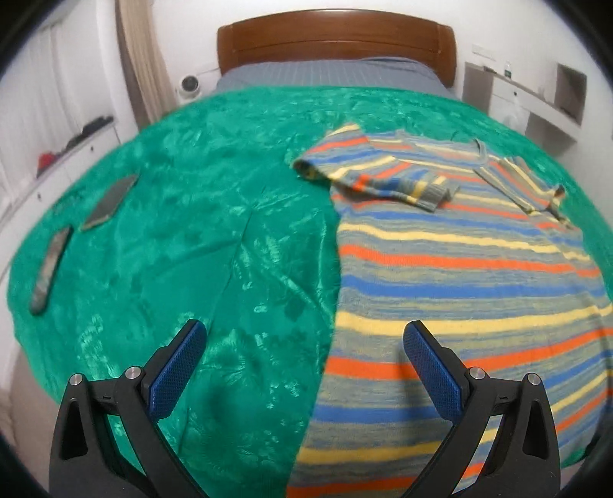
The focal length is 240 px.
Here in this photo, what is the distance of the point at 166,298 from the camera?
0.510ft

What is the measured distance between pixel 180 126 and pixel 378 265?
2.076 ft

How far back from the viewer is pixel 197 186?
26.2 cm

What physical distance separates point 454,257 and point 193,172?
32.4cm

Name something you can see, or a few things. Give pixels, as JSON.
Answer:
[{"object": "wooden headboard", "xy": [337, 42]}]

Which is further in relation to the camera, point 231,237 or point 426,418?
point 231,237

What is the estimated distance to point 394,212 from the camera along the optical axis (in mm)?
194

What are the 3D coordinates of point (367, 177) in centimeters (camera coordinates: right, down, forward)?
(6.4, -7.5, 21.8)

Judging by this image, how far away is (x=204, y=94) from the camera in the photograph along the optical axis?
1586 mm

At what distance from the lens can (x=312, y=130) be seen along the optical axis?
14.36 inches

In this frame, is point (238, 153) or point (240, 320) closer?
point (240, 320)

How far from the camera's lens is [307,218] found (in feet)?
0.651

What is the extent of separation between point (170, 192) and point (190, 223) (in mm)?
92

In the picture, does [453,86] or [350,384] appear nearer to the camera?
[350,384]

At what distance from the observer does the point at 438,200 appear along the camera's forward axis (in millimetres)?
195

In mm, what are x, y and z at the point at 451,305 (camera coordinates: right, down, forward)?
(98, 34, 132)

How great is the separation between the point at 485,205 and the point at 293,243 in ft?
0.698

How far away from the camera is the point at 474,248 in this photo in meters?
0.159
